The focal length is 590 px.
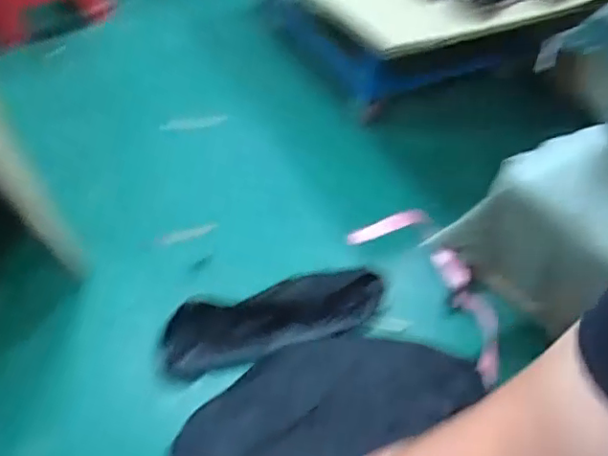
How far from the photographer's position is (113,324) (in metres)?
1.226

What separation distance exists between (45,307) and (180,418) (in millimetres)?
351

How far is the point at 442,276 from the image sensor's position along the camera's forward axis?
43.57 inches

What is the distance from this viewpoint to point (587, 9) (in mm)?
1298

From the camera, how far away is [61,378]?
1.193 metres

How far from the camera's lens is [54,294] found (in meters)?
1.199

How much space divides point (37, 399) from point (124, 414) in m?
0.166

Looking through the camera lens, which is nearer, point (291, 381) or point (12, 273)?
point (291, 381)

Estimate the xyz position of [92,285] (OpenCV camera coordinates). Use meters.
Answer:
(-0.427, 0.117, 1.214)

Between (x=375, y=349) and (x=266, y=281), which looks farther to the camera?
(x=266, y=281)

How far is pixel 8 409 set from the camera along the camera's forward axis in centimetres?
115.8

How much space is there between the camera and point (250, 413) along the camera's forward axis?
0.967 meters

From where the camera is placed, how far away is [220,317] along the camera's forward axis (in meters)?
1.043

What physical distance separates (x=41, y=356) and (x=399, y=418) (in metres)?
0.719

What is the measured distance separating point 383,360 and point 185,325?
1.158ft

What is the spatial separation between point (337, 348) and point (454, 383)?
8.47 inches

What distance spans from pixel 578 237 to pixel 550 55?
10.73 inches

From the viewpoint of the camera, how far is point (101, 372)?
1.216 meters

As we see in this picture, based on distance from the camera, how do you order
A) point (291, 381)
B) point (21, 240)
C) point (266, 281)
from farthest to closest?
point (266, 281) → point (21, 240) → point (291, 381)

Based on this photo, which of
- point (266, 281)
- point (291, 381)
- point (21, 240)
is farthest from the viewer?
point (266, 281)

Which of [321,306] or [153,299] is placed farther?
[153,299]

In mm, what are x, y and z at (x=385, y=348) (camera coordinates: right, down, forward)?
(148, 218, 1054)

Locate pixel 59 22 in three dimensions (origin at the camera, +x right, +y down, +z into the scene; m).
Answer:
(-0.837, -0.706, 2.068)
